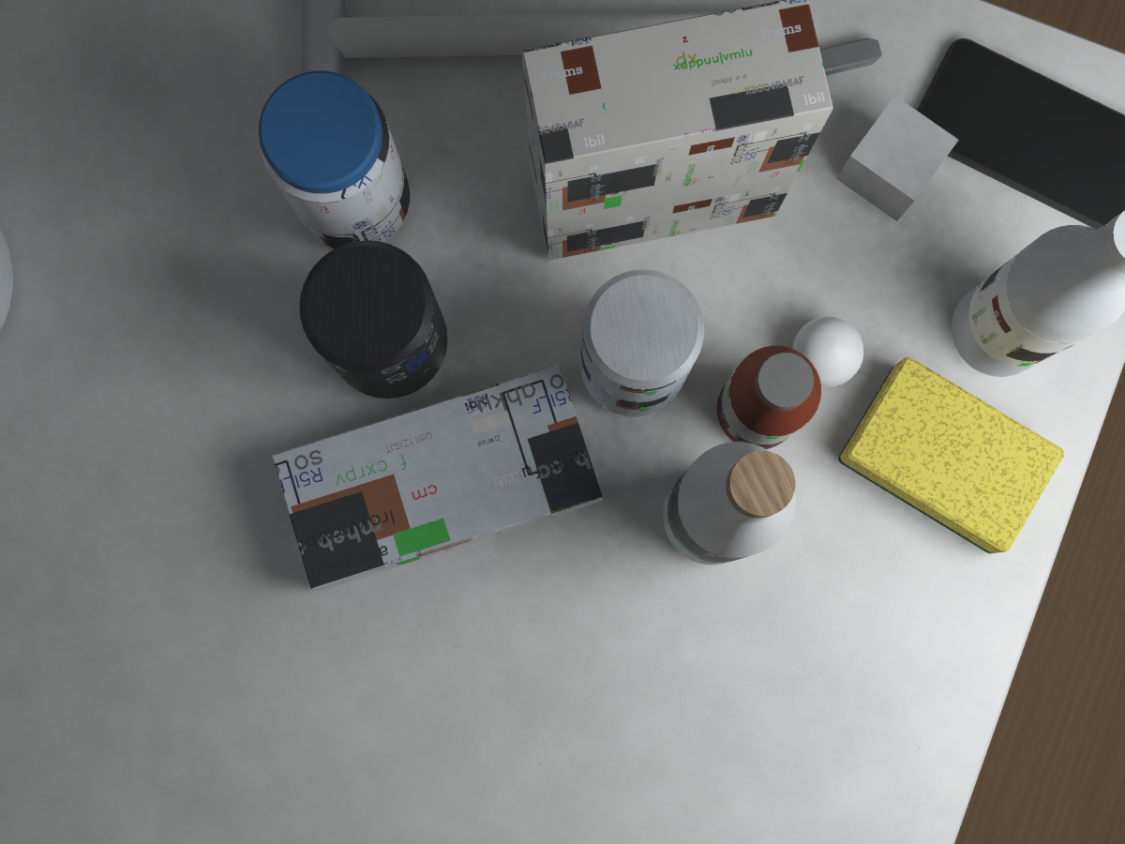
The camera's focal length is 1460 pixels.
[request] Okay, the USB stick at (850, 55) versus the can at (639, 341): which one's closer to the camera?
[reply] It looks like the can is nearer.
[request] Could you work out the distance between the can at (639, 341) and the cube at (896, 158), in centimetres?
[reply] I get 21.6 centimetres.
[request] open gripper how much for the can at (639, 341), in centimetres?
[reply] Somewhere near 6.5 centimetres.
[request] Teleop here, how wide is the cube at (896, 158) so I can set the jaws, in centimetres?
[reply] Probably around 4.6 centimetres.
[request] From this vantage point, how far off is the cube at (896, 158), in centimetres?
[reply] About 87.9 centimetres.
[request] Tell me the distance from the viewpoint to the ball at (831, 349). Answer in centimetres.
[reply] Close to 86.9 centimetres.
